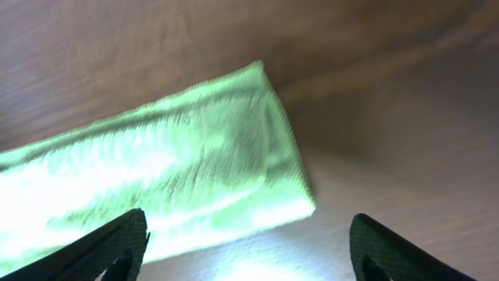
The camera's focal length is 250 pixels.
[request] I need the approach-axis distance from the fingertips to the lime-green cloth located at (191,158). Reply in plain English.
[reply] 8.1 cm forward.
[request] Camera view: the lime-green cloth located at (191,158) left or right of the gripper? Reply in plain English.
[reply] I'm going with left.
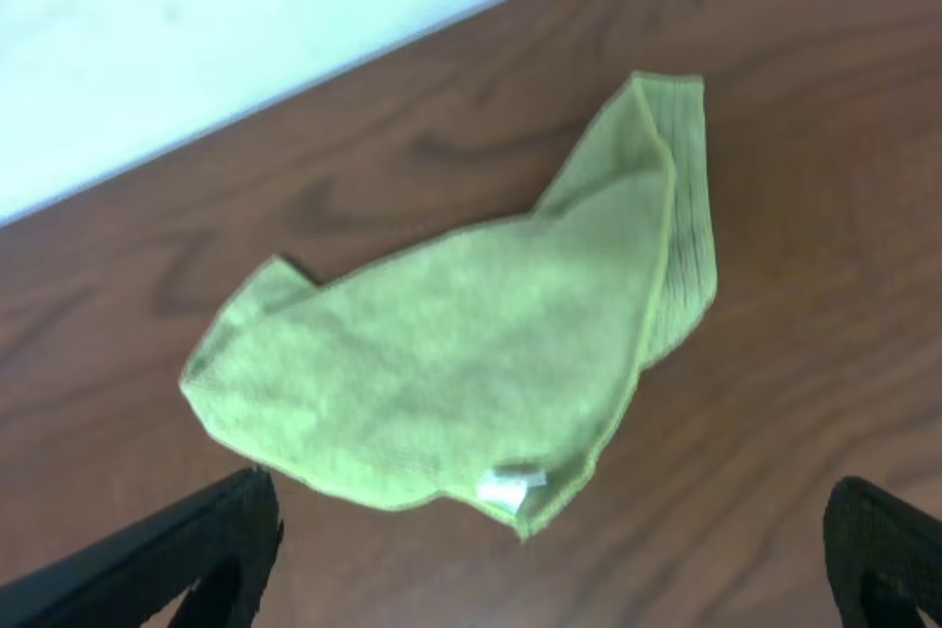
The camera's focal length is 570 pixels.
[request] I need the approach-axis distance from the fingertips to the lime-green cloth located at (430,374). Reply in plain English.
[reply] 16.0 cm forward.
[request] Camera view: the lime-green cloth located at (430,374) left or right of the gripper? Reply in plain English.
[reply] I'm going with left.
